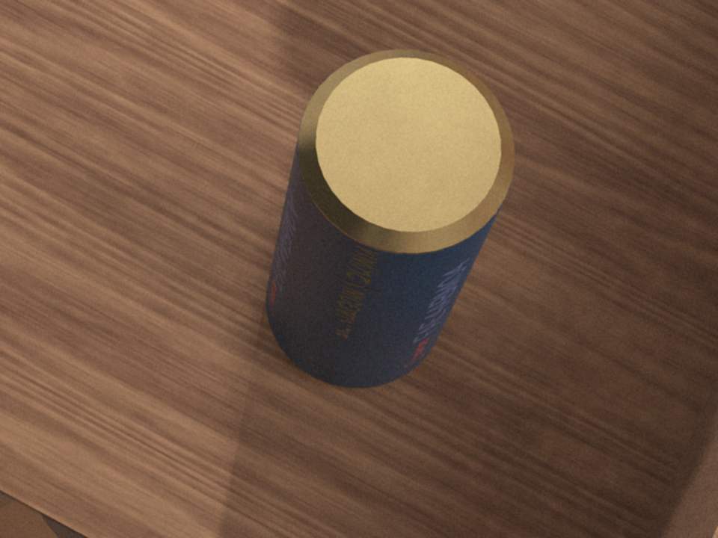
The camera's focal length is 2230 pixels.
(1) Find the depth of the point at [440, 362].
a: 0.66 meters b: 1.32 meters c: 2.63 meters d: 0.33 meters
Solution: a: 0.66 meters
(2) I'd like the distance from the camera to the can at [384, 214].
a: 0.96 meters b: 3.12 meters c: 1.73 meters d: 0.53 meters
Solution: d: 0.53 meters
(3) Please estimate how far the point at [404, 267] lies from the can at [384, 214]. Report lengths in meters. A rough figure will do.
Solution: 0.02 meters
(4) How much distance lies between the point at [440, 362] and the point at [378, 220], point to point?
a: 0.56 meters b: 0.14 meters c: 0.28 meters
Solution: b: 0.14 meters
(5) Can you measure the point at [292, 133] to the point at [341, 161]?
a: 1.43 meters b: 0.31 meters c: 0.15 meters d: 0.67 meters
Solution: c: 0.15 meters
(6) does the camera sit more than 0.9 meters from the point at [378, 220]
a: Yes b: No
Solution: b: No
